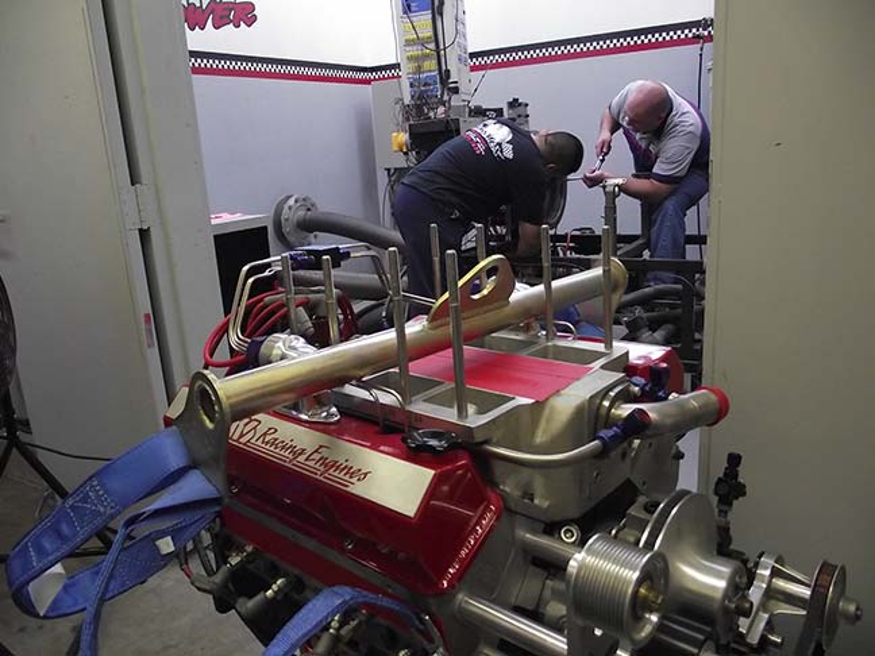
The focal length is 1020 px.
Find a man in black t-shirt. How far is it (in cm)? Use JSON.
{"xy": [480, 189], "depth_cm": 377.6}
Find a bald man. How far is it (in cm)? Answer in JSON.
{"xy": [659, 155], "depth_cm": 435.1}
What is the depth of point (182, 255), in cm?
304.4
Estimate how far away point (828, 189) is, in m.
2.120
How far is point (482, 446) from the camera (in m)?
1.742
